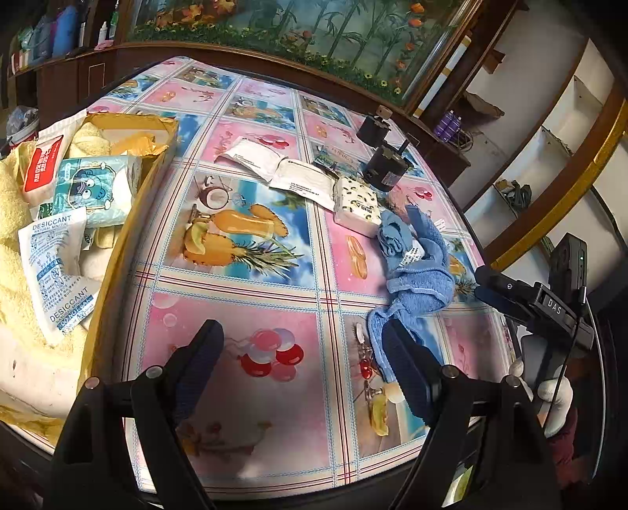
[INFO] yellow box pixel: (121,243)
